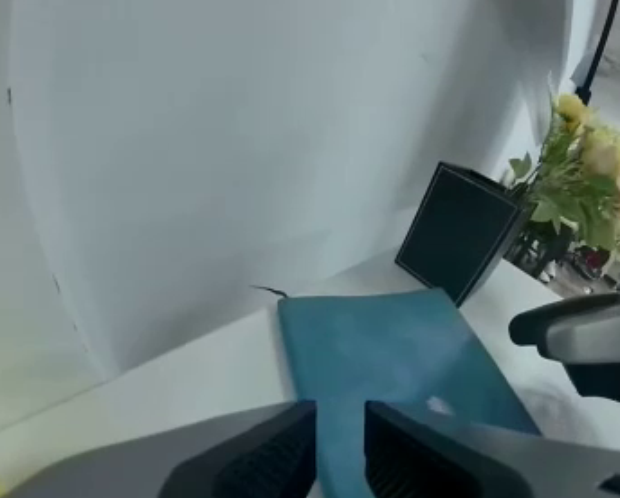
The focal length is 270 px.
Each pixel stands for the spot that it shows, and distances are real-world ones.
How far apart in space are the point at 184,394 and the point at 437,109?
2.332 ft

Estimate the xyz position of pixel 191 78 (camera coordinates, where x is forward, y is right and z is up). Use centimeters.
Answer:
(24.0, -11.8, 16.8)

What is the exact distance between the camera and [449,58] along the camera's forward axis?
1.656 feet

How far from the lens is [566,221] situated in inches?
7.83

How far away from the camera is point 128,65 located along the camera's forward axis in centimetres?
19.3

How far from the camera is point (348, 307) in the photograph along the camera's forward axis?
214mm

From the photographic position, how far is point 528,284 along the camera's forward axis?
356 mm

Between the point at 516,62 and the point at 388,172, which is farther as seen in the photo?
the point at 516,62

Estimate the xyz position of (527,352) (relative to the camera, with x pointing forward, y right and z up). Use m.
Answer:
(0.217, 0.224, -0.106)

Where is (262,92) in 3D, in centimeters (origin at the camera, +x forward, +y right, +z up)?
(30.0, -5.9, 18.4)

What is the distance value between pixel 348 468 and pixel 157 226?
0.305 m

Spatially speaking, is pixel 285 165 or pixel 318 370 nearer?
pixel 318 370

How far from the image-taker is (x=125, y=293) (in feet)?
1.012

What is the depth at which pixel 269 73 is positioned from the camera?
291 millimetres

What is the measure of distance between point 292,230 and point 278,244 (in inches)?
1.40

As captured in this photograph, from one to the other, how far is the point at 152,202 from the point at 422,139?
22.93 inches

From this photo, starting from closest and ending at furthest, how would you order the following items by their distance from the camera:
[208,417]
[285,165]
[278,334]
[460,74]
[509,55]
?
[208,417]
[278,334]
[285,165]
[460,74]
[509,55]

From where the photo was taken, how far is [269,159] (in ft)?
1.193

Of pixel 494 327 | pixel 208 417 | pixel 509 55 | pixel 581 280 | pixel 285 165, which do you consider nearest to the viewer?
pixel 208 417

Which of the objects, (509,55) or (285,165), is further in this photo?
(509,55)

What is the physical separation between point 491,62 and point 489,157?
1.340 ft

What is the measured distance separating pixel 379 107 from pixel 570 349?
0.467m

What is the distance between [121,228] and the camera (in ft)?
0.880
